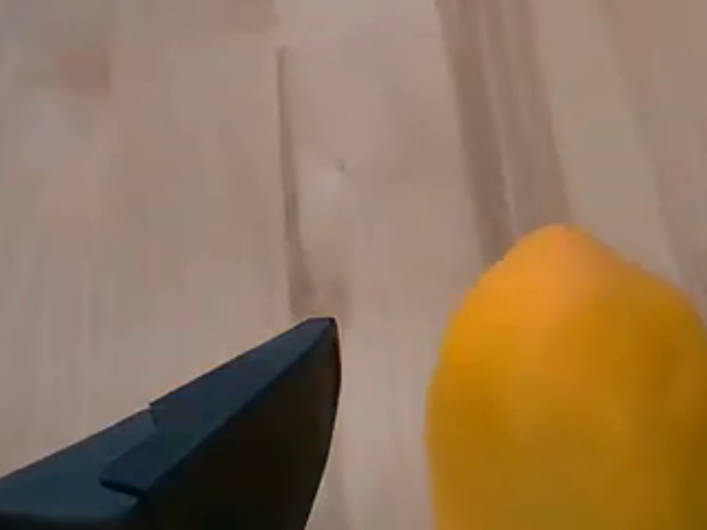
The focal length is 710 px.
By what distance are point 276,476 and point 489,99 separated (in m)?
0.131

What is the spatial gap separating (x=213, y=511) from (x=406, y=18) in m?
0.164

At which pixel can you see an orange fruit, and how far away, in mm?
(592, 419), 101 mm

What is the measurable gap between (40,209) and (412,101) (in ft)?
0.325

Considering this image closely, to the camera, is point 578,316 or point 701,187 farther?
point 701,187

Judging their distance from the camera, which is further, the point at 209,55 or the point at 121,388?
the point at 209,55

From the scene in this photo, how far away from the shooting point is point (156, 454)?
0.230 ft

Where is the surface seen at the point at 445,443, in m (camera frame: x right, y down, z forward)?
(0.015, 0.029, 0.117)

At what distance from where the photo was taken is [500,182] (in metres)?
0.178

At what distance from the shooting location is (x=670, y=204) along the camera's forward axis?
0.167 m

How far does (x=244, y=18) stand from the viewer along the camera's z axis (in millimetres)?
213

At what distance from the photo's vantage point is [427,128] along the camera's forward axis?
0.188 m

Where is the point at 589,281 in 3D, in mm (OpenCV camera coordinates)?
(39, 3, 111)

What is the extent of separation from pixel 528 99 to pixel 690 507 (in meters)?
0.119

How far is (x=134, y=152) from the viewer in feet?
0.656

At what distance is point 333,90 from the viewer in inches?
7.78

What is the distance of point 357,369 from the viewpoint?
0.165 m

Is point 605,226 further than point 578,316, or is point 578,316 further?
point 605,226
